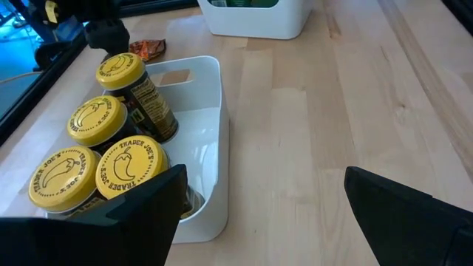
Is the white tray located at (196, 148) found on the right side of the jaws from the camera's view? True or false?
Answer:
False
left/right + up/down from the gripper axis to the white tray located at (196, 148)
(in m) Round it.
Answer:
Go 0.06m left and 0.06m down.
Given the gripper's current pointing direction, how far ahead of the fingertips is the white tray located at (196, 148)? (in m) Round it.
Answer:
0.18m more.
